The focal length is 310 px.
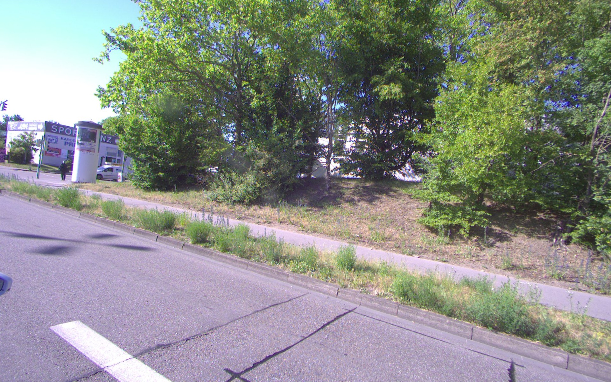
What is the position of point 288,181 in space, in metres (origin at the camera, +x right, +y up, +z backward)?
(-0.84, 0.77, -14.34)

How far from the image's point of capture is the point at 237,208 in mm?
13489

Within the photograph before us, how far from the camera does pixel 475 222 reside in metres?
10.4

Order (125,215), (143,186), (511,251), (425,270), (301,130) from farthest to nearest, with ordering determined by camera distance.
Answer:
1. (143,186)
2. (301,130)
3. (125,215)
4. (511,251)
5. (425,270)

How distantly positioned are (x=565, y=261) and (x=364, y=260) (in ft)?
18.1

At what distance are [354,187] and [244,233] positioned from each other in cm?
780

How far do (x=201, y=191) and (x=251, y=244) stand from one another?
10.3m

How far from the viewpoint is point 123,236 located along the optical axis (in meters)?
8.04

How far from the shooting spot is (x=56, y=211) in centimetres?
1069

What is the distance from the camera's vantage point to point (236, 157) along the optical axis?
14.4 metres

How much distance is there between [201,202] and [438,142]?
34.1 feet

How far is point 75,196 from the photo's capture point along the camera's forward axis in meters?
11.0

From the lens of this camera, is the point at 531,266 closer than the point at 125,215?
Yes

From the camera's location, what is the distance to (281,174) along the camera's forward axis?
14.7 meters

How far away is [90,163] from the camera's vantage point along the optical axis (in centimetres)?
2107

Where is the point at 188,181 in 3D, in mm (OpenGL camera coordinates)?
(-6396, 933, -16913)

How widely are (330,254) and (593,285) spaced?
575 cm

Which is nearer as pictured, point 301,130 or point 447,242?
point 447,242

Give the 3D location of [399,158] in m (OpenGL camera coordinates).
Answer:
(4.82, 2.04, -16.28)

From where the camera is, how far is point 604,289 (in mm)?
6716

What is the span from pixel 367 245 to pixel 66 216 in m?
9.51

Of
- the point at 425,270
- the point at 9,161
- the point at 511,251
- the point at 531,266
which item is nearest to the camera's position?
the point at 425,270

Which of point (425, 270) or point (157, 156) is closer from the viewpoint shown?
point (425, 270)
